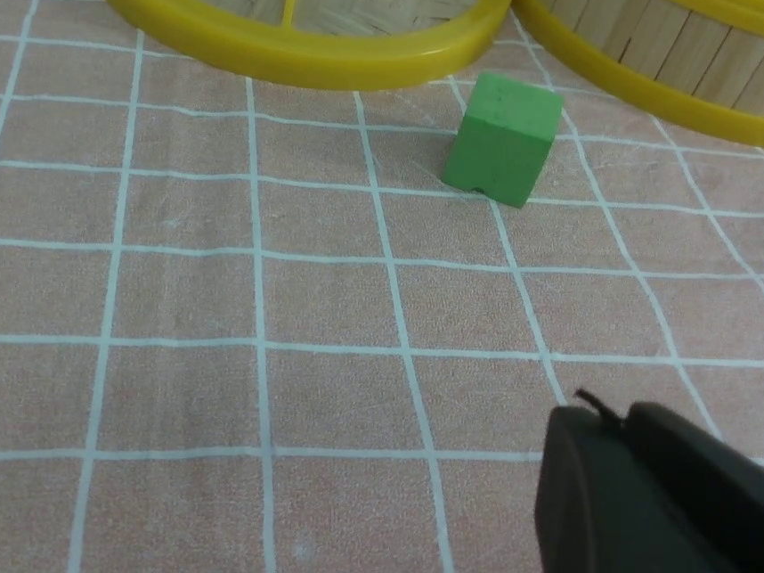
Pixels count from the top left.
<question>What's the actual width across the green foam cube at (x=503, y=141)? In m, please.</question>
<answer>approximately 0.033 m</answer>
